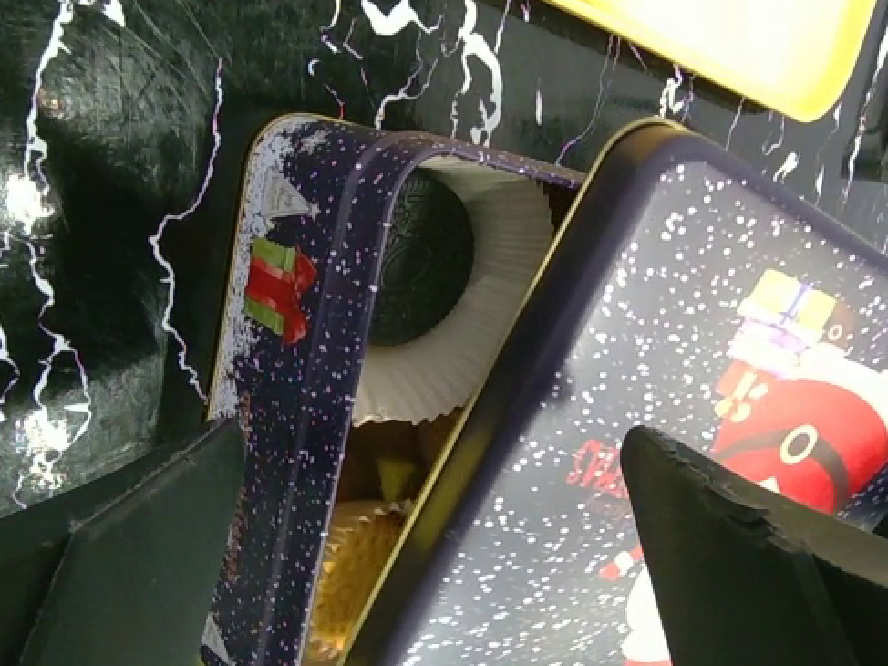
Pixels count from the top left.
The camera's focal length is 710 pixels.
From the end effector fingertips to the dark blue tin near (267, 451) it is 3.7 centimeters.
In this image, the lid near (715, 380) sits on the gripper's right.
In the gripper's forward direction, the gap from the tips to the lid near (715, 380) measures 2.7 centimeters.
